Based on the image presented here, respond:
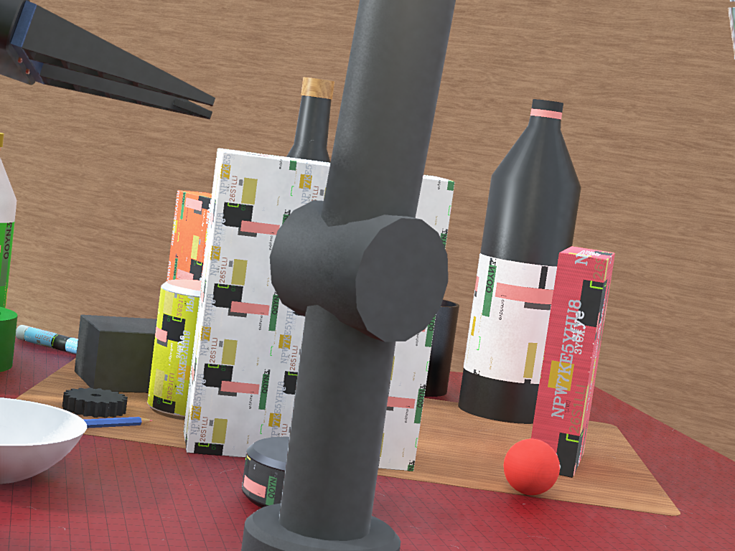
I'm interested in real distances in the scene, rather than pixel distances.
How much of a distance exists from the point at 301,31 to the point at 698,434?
213.8cm

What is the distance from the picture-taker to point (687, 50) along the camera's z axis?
13.732 ft

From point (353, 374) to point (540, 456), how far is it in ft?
1.032

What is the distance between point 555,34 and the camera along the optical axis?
4.416m

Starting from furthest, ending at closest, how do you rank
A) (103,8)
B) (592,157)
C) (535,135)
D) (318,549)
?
(103,8), (592,157), (535,135), (318,549)

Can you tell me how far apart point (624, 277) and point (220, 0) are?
2.019 m

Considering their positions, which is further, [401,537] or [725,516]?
[725,516]

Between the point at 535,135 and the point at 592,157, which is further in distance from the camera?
the point at 592,157

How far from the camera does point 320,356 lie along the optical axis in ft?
2.257

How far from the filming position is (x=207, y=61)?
5.171 metres

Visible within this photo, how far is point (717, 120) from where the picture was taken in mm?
4144

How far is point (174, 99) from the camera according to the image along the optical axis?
2.323 ft

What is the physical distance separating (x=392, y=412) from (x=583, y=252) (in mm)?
222

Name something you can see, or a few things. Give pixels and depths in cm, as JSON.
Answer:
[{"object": "ball", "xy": [531, 467], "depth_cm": 95.2}]

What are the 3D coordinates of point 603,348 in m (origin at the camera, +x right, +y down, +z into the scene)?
(0.812, 0.251, 4.363)

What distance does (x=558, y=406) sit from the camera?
104.1 cm

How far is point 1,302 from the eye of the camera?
1.242 m

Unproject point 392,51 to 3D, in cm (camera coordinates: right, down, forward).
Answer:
(1.3, -11.9, 67.0)
